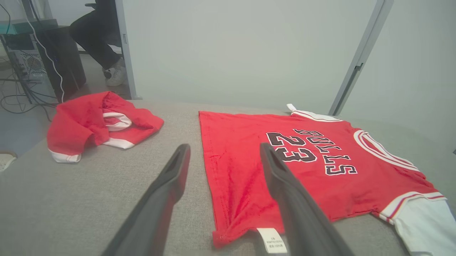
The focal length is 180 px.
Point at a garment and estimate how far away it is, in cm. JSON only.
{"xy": [98, 119], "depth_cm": 32.1}
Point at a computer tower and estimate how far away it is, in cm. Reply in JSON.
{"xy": [52, 40], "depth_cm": 110.5}
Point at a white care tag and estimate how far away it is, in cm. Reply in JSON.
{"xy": [274, 244], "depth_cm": 19.1}
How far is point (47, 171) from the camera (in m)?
0.264
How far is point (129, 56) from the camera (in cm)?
73.9
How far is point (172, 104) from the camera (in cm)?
50.8
